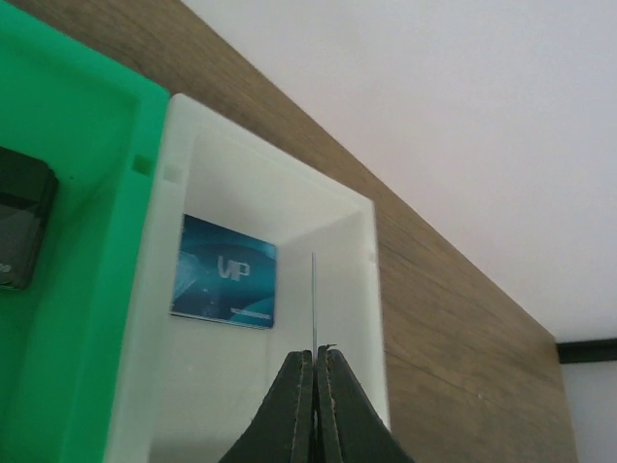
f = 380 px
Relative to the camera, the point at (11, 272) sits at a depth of 0.144 m.
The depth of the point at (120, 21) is 0.232 m.
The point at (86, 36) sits 0.213 m from the camera.
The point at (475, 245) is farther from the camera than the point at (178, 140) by 0.330 m.
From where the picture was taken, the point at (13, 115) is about 0.135 m away.
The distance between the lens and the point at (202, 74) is 0.266 m.
